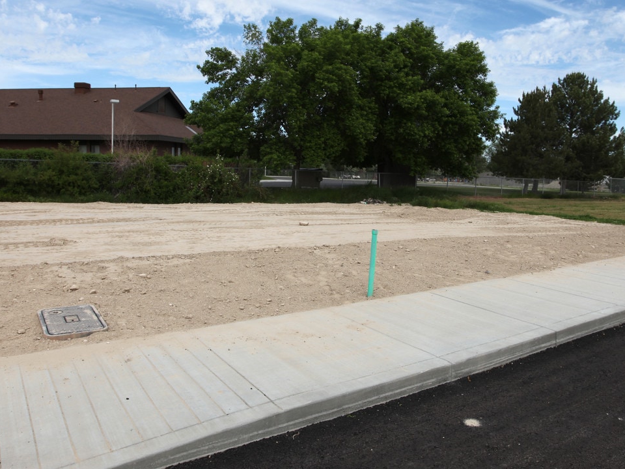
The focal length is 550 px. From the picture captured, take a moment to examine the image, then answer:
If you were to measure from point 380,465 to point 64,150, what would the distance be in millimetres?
23738

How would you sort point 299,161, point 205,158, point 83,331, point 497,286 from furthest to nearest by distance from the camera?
point 299,161 → point 205,158 → point 497,286 → point 83,331

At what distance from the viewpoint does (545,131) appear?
48.8 meters

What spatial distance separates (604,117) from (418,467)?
54381mm

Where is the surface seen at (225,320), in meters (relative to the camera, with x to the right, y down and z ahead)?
(-1.09, 1.07, 6.91)

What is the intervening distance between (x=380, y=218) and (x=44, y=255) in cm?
1380

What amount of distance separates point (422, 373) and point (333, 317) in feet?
6.51

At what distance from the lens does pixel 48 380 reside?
15.7 feet

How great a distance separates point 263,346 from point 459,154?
31642 mm

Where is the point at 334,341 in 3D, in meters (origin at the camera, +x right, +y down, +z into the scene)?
(0.24, 1.19, 6.19)

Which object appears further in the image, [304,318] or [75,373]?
[304,318]

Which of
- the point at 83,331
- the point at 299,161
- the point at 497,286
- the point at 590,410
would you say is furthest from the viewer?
the point at 299,161

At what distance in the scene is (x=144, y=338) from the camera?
6030 mm

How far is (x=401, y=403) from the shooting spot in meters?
4.97

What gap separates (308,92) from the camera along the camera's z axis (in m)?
30.5

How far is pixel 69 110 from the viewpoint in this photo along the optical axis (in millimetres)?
35289

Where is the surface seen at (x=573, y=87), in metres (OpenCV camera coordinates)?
(23.58, -13.25, 50.41)

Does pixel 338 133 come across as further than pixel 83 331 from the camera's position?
Yes

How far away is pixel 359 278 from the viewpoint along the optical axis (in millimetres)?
9467

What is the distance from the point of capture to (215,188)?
2585 cm

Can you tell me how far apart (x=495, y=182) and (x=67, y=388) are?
227 feet

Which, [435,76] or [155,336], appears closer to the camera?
[155,336]

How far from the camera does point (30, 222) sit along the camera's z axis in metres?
15.5
